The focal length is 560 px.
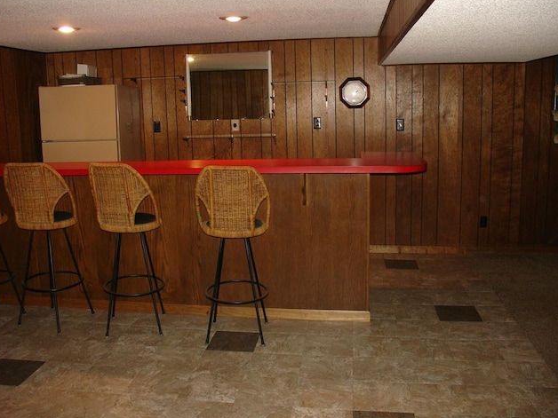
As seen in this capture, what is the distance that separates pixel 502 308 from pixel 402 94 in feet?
7.17

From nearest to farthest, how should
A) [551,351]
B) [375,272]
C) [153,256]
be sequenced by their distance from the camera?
[551,351] < [153,256] < [375,272]

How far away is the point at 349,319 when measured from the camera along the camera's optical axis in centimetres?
348

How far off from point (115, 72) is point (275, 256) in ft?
9.52

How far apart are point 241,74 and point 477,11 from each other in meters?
2.77

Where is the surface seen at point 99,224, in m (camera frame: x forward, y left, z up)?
(3.48, 1.12, -0.09)

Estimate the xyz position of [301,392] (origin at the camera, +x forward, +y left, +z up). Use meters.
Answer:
(2.61, -0.11, -0.85)

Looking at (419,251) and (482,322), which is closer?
(482,322)

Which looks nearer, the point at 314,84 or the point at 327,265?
the point at 327,265

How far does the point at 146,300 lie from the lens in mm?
3712

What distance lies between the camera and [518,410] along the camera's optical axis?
95.2 inches

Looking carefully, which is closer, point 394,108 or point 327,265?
point 327,265

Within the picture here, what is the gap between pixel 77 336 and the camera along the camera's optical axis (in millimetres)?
3313

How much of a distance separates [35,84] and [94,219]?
236 centimetres

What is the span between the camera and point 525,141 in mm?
5006

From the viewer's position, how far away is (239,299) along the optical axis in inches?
142

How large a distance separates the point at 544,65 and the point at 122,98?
371 centimetres

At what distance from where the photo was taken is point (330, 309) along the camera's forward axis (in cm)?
350

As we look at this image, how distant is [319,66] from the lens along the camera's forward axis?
508cm

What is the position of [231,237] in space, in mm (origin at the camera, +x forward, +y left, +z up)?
(3044, 258, -154)

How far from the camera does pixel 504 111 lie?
4.99 metres

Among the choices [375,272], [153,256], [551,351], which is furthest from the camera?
[375,272]

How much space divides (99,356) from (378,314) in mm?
1707
